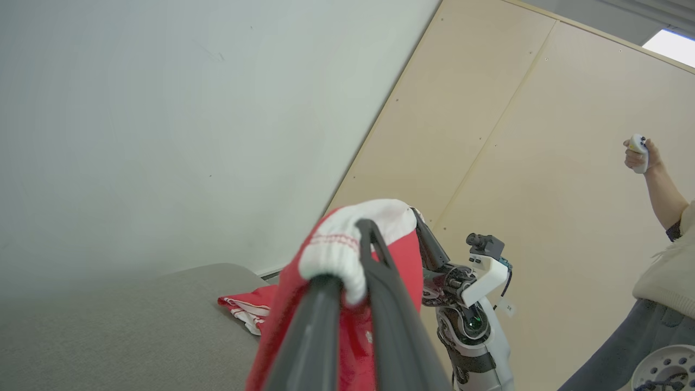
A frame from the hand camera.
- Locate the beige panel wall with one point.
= x=516, y=136
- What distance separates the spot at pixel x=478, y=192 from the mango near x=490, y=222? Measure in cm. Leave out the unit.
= mango not found
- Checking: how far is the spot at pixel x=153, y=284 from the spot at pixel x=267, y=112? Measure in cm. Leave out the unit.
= 52.8
